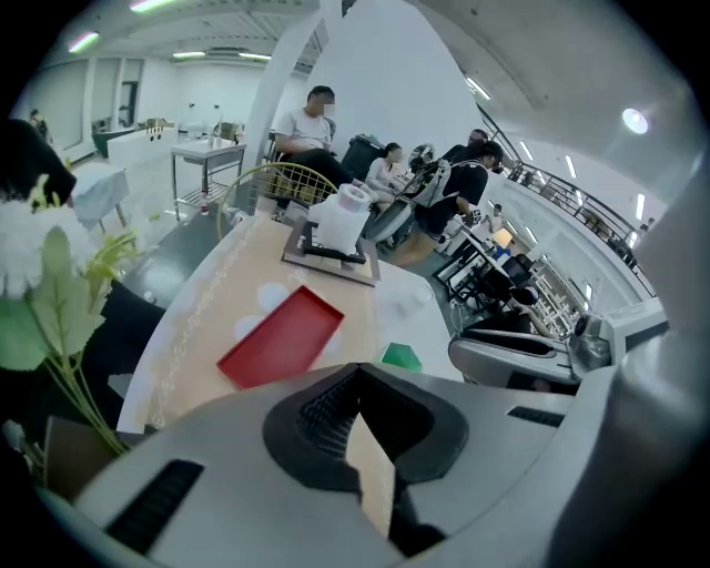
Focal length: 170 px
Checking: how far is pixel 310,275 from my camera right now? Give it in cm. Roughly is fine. 36 centimetres
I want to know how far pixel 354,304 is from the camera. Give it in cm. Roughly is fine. 36 centimetres
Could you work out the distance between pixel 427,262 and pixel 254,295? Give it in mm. 2631 millimetres
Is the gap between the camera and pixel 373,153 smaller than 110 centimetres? No
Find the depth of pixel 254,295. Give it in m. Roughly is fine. 0.27 metres
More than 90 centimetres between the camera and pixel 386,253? Yes
